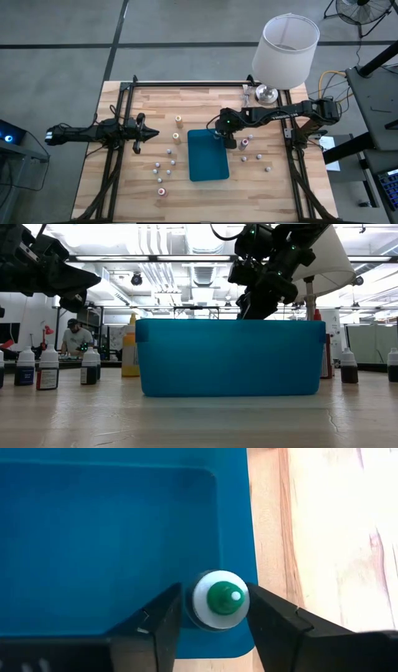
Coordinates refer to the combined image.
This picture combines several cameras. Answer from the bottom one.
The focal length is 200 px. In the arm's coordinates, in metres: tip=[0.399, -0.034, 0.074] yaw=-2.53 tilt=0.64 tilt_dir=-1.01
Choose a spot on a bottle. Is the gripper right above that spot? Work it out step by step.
Bottle: pixel (219, 599)
Where the gripper would land: (217, 594)
Error right in the picture ≈ -0.002 m
Error up in the picture ≈ -0.005 m
Picture right, in the arm's axes = (cos(yaw), sin(yaw)) = (cos(-2.53), sin(-2.53)) = (-0.819, -0.574)
Picture up, in the arm's axes = (-sin(yaw), cos(yaw)) = (0.574, -0.819)
Move = error right × picture right + error up × picture up = -0.002 × (-0.819, -0.574) + (-0.005) × (0.574, -0.819) = (-0.001, 0.005) m
Goal = tip + move = (0.399, -0.034) + (-0.001, 0.005) = (0.398, -0.029) m
Distance to move = √((-0.001)² + 0.005²) = 0.005 m
Lined up (within 0.02 m)? 0.005 < 0.02, so yes
